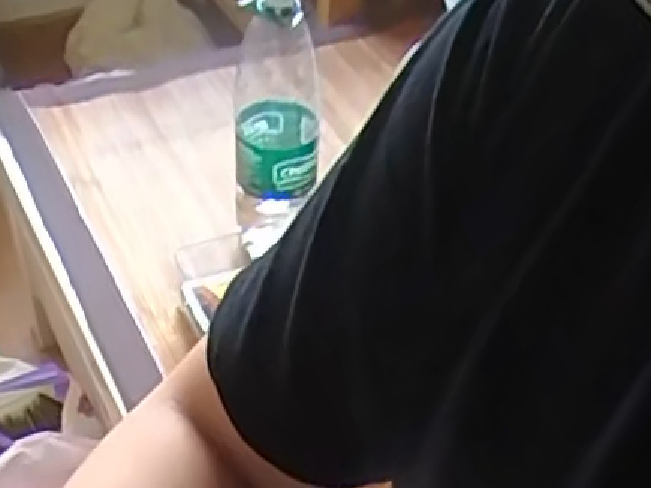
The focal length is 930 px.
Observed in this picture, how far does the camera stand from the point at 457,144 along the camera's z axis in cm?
29.4

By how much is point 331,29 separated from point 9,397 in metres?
0.68

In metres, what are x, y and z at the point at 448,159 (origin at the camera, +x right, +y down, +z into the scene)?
(0.039, -0.027, 0.297)

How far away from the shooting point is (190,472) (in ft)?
1.27

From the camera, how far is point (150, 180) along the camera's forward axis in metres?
1.20

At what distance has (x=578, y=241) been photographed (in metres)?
0.26

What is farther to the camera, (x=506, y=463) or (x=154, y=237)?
(x=154, y=237)

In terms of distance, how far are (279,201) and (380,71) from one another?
42.3 cm

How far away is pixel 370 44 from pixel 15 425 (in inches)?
28.53

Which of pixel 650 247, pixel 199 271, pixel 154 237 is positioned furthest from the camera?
pixel 154 237

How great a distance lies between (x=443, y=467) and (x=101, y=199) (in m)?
0.84

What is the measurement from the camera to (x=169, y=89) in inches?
48.19

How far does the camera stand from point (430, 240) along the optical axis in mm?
306

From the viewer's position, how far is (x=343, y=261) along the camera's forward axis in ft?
1.12

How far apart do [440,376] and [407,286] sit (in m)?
0.03

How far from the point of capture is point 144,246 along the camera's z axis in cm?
119.8

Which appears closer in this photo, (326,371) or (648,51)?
(648,51)

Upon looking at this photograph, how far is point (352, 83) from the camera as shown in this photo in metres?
1.30

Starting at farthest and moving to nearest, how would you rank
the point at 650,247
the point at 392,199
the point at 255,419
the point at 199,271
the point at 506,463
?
1. the point at 199,271
2. the point at 255,419
3. the point at 392,199
4. the point at 506,463
5. the point at 650,247

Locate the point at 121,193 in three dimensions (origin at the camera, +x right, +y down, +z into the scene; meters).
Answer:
(-0.249, -0.061, 1.137)

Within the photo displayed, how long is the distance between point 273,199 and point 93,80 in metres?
0.35

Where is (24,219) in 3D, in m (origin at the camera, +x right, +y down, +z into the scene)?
(-0.417, -0.034, 1.282)

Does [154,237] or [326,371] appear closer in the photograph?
[326,371]
